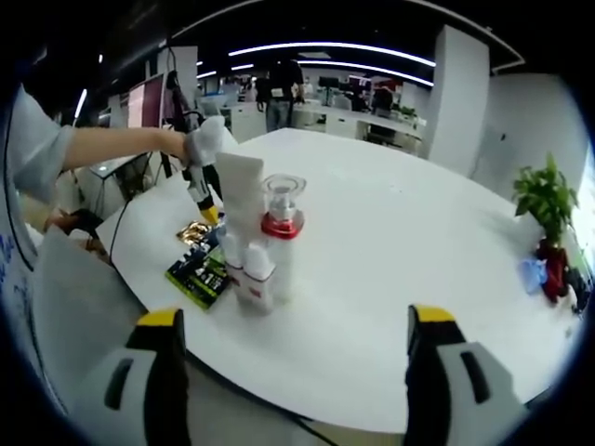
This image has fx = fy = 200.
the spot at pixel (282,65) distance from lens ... 184.1 cm
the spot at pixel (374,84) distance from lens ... 371.5 cm
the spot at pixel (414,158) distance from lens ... 86.8 cm
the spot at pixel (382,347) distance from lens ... 19.4 cm
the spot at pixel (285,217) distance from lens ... 18.2 cm
